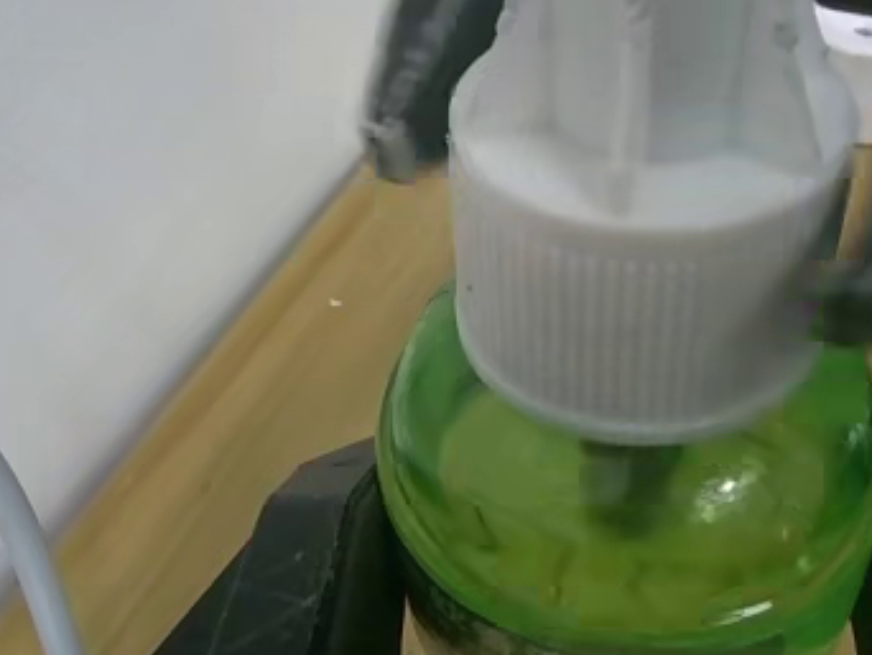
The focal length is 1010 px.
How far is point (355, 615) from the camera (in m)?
0.069
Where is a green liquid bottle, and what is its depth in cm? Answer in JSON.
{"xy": [620, 567], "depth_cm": 6.8}
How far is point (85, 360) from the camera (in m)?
0.275
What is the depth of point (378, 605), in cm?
7.6
